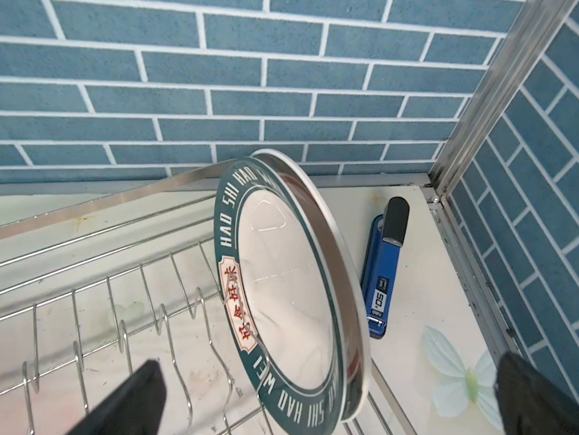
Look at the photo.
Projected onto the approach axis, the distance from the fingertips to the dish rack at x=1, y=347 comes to 151 mm.
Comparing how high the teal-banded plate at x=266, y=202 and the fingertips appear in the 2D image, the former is higher.
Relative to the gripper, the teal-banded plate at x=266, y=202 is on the left.
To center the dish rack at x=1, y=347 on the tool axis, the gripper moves 295 mm left and 176 mm down.
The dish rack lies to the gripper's left.
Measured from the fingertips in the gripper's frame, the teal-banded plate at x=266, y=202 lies 42 mm left, 41 mm down and 162 mm forward.
